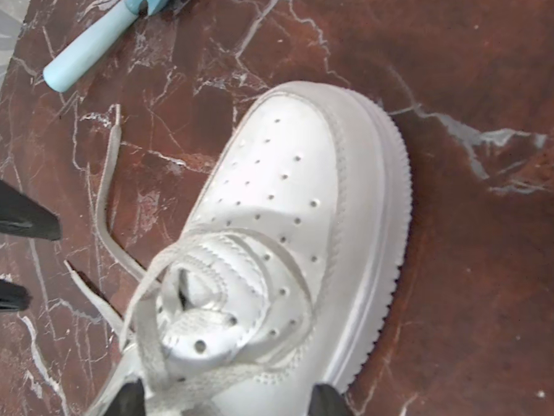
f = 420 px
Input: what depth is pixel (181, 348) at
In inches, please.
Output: 5.4 inches
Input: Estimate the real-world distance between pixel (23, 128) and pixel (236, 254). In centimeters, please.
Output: 41.0 centimeters
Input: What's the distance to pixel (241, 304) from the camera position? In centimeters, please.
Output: 13.4 centimeters
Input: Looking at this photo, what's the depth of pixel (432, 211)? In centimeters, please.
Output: 17.3 centimeters
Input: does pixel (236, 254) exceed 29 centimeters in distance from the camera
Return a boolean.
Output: false
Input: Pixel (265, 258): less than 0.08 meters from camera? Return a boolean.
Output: false
